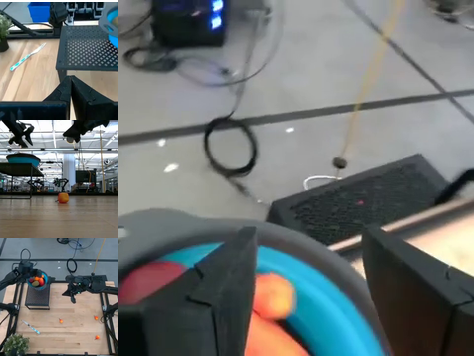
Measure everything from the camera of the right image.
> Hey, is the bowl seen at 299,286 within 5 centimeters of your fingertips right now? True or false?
false
